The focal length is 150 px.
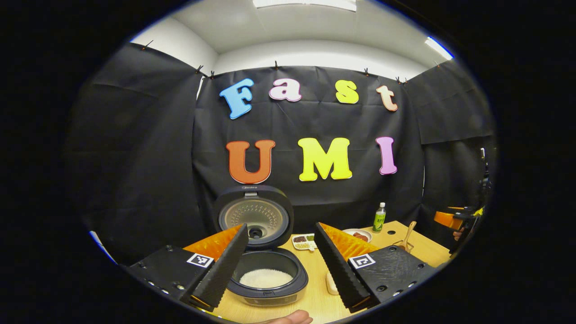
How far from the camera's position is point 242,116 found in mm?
863

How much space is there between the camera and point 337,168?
83.9 centimetres

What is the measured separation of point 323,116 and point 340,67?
0.61 metres

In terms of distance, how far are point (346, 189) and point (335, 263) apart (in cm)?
82.2

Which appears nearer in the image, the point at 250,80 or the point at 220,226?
the point at 220,226

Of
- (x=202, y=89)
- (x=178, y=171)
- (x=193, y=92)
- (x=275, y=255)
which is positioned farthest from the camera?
(x=202, y=89)

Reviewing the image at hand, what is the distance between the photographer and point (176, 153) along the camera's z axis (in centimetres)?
67.4

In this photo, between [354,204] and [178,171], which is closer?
[178,171]

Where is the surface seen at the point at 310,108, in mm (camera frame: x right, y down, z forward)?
(157, -414, 869)

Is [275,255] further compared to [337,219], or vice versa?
[337,219]

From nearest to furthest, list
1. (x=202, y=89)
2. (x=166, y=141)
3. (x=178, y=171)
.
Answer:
1. (x=166, y=141)
2. (x=178, y=171)
3. (x=202, y=89)

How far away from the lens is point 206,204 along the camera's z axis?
821 millimetres

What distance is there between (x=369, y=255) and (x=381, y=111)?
3.703 ft

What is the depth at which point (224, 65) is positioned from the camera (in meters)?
0.89

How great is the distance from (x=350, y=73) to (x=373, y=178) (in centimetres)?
94.7

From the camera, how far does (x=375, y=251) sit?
2.59 inches

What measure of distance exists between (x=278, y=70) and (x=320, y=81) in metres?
0.33

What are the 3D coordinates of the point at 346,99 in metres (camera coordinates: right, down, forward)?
(0.425, -0.521, 0.861)

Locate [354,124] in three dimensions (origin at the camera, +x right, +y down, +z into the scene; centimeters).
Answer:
(45.4, -30.1, 85.7)

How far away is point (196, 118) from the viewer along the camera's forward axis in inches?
32.17

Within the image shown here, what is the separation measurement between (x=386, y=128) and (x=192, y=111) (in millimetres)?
1379

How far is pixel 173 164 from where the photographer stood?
0.65 m

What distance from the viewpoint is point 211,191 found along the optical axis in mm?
817
